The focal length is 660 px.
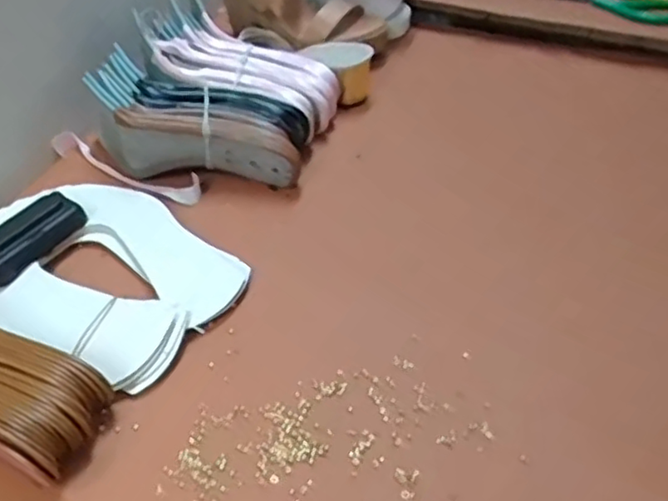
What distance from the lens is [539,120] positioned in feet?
2.95

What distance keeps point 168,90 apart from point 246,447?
0.37m

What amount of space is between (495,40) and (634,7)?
0.16 m

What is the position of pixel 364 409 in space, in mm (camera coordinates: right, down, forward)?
(22, 115, 477)

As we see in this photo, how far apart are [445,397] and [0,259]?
385 mm

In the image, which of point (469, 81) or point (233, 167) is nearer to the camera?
point (233, 167)

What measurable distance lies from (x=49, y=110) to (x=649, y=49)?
2.192 feet

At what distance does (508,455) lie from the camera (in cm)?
44.5

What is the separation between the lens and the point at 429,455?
0.45 meters

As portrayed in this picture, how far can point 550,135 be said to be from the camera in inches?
36.29

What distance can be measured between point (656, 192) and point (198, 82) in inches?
24.88

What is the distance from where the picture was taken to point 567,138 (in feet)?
3.00

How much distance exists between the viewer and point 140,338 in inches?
20.03

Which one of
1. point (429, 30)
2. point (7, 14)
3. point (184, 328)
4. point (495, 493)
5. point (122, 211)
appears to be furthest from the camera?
point (429, 30)

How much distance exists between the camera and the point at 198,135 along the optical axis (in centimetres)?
62.7

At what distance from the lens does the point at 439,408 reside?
474 millimetres

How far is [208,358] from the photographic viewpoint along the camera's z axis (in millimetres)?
511

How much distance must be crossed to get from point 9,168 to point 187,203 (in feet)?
0.66

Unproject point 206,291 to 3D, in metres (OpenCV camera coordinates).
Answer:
(-0.106, 0.034, 0.540)

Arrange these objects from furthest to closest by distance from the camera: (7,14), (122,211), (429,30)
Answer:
1. (429,30)
2. (7,14)
3. (122,211)

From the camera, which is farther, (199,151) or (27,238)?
(199,151)

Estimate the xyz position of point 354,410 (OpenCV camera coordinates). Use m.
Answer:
(0.015, 0.116, 0.476)

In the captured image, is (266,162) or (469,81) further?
(469,81)
